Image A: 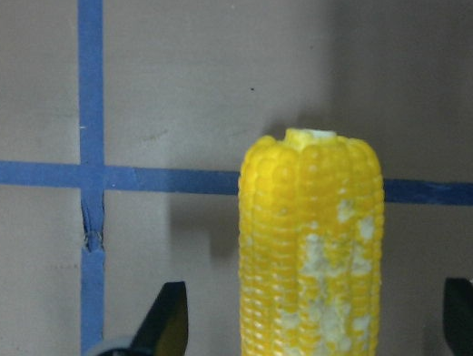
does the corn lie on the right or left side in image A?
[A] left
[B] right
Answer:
B
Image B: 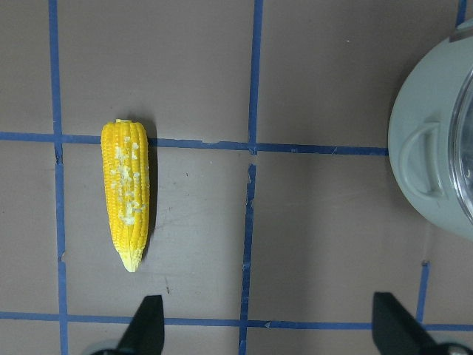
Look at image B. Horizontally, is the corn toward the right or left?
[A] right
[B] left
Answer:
B
